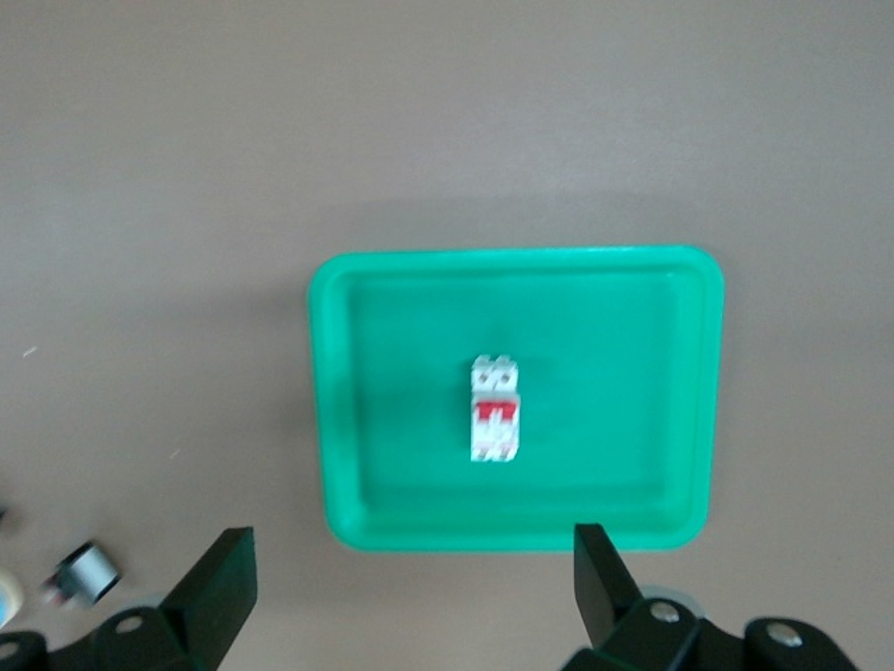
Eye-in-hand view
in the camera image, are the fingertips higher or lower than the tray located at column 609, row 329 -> Lower
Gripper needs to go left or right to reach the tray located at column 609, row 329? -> Right
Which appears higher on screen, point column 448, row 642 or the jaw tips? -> The jaw tips
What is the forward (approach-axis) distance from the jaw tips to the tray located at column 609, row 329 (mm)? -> 302 mm
